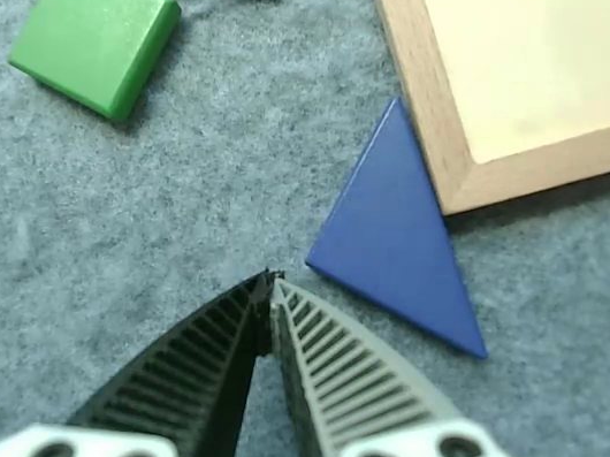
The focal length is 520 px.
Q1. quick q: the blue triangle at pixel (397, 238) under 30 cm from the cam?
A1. yes

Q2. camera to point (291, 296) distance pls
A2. approximately 11.8 cm

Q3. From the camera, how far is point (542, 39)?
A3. approximately 12.8 cm

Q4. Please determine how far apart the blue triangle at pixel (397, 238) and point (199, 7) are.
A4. approximately 8.3 cm

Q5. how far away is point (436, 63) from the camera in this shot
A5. approximately 13.0 cm

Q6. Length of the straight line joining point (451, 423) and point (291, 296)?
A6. approximately 4.8 cm

